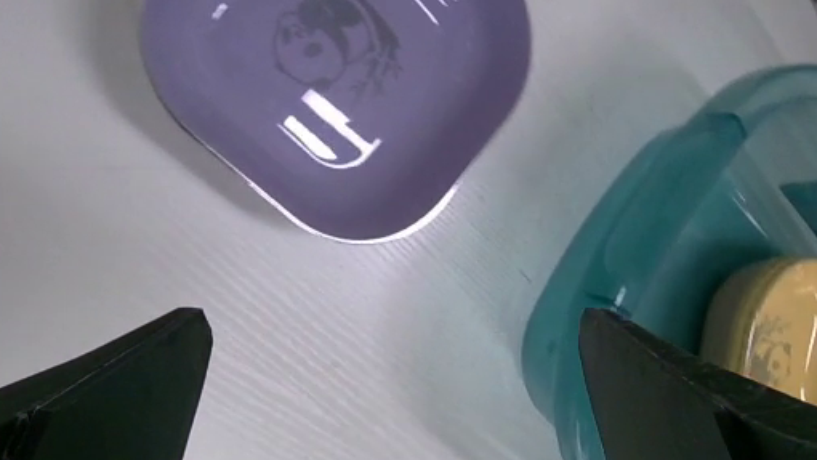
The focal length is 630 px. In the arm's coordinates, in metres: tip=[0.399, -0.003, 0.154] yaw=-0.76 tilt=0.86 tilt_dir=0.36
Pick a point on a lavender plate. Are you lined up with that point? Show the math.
Lavender plate: pixel (329, 42)
Spot straight below the gripper: (257, 249)
Gap right in the picture ≈ 0.034 m
Gap up in the picture ≈ 0.089 m
Picture right, in the arm's axes = (cos(yaw), sin(yaw)) = (cos(-0.76), sin(-0.76)) = (0.725, -0.689)
Picture up, in the arm's axes = (-sin(yaw), cos(yaw)) = (0.689, 0.725)
Move = gap right × picture right + gap up × picture up = 0.034 × (0.725, -0.689) + 0.089 × (0.689, 0.725) = (0.086, 0.041) m
Target = tip + move = (0.399, -0.003) + (0.086, 0.041) = (0.485, 0.038) m
Length of the move = √(0.086² + 0.041²) = 0.095 m
Lined up (within 0.02 m)? 0.095 ≥ 0.02, so no
